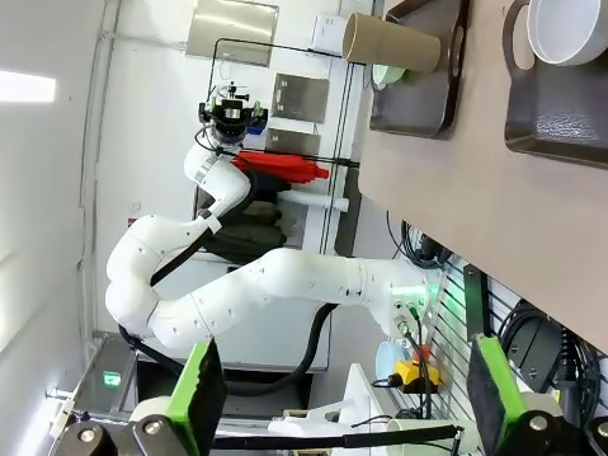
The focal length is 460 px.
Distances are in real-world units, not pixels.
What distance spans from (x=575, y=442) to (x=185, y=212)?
4585 mm

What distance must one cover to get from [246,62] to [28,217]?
2414 mm

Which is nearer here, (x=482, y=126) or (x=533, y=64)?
(x=533, y=64)

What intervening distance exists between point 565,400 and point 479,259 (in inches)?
8.79

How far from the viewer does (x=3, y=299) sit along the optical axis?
2581mm

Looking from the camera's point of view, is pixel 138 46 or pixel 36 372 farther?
pixel 138 46

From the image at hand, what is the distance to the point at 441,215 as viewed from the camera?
0.71m

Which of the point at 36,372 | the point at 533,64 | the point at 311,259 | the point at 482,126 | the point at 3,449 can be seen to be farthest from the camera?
the point at 36,372

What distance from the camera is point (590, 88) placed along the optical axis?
1.243 feet

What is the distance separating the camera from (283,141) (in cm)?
444.1

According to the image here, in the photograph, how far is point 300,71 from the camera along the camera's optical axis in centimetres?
426.1

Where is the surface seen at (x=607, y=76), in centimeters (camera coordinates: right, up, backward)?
(28.5, 14.4, -35.4)

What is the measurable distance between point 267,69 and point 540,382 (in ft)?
13.36

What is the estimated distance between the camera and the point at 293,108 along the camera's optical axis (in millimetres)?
4377

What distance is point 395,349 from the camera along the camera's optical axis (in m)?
1.08

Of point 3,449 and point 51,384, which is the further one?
point 51,384

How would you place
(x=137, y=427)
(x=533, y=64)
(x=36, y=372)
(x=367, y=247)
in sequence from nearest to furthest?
(x=137, y=427), (x=533, y=64), (x=36, y=372), (x=367, y=247)

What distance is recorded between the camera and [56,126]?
321.4 cm

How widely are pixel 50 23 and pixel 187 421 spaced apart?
3582mm

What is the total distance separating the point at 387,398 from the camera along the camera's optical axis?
41.87 inches

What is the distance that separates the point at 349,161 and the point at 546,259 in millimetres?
4131

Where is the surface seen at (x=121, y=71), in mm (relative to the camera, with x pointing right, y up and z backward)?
(-1768, 1477, -4014)

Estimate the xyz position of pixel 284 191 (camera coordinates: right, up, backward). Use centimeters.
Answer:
(-18.7, 35.7, -446.9)
